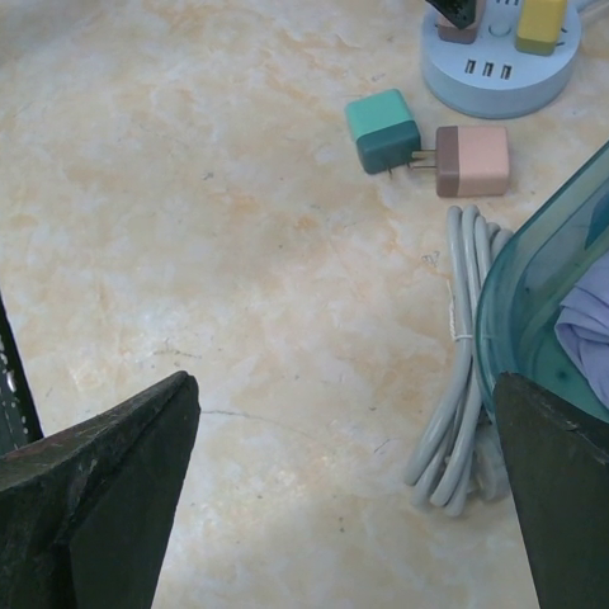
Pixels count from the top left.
Should the gripper translate right or left in the image frame to increase separation from the white power strip? left
If the gripper travels 20 inches the way it's pointing, do its fingertips pass the point level with the yellow plug? (yes/no) yes
Is a 16 inches forward movement of the gripper going to overshoot the white power strip with the fingertips? (yes/no) yes
Are the gripper's fingertips right or left of the yellow plug from this viewpoint? left
